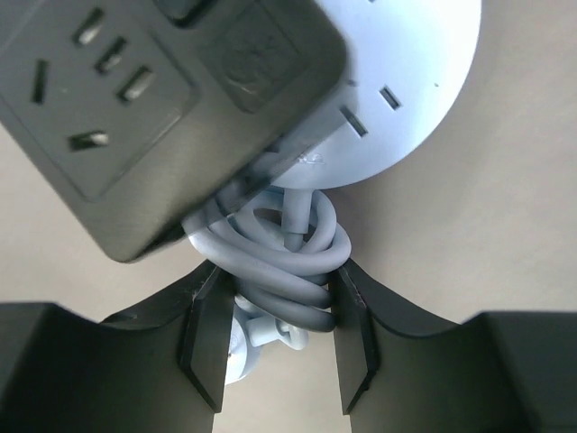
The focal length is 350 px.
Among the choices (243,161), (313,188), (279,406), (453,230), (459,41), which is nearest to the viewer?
(243,161)

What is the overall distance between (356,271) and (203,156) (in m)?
0.070

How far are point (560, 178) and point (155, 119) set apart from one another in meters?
0.143

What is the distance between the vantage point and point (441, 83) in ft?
0.319

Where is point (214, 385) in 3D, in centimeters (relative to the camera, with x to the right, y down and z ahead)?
(-2.3, 5.1, 10.5)

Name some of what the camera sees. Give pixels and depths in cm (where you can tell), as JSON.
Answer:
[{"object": "coiled cord", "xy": [271, 244]}, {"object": "socket", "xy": [415, 81], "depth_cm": 9.8}, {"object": "plug", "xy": [154, 90], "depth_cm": 6.3}]

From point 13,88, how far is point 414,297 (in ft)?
0.487

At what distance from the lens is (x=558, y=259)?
0.452ft

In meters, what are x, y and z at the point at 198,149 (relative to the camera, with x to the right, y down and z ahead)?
(-0.016, -0.012, 0.064)

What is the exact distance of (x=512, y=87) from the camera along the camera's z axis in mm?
128

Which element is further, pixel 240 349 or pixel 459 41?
pixel 240 349

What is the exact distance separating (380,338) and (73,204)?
67 mm

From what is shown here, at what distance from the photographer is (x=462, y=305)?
0.149 metres

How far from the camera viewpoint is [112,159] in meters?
0.066

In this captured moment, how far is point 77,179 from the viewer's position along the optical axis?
68 millimetres

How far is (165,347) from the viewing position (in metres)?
0.064

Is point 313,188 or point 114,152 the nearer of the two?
point 114,152

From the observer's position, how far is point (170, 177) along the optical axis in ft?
0.215
